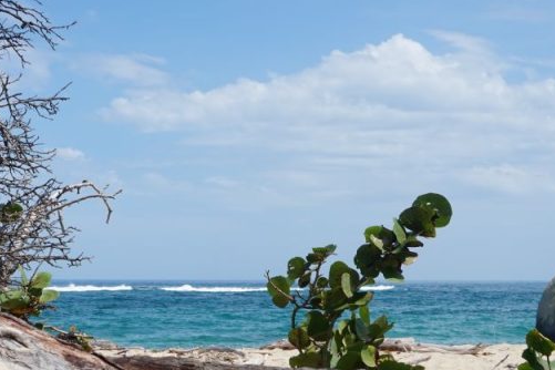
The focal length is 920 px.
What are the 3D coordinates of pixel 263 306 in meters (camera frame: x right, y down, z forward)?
(-0.74, 6.17, 46.84)

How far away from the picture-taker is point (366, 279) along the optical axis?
332 centimetres

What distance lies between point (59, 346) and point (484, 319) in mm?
39552

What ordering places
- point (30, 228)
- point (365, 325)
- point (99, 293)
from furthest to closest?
point (99, 293) → point (30, 228) → point (365, 325)

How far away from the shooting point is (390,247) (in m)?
3.30

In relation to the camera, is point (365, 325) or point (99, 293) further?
point (99, 293)

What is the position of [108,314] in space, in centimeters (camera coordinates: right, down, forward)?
(-720, 549, 3857)

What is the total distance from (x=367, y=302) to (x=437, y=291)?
76758 millimetres

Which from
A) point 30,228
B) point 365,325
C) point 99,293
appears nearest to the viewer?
point 365,325

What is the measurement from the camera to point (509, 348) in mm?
14421

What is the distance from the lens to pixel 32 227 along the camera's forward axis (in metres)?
5.12

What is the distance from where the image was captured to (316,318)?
10.9ft

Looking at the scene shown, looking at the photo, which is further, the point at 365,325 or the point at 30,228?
the point at 30,228

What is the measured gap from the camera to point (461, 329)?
108ft

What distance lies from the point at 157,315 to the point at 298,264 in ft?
117

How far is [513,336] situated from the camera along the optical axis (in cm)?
3119

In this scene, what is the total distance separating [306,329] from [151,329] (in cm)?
2889

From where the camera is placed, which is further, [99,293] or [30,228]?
[99,293]

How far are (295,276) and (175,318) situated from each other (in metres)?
33.5

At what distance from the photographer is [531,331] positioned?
2.99 metres

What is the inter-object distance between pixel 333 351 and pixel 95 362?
1.44 meters

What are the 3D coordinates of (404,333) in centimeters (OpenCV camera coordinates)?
(417, 493, 3086)

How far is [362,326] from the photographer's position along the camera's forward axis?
10.5 feet
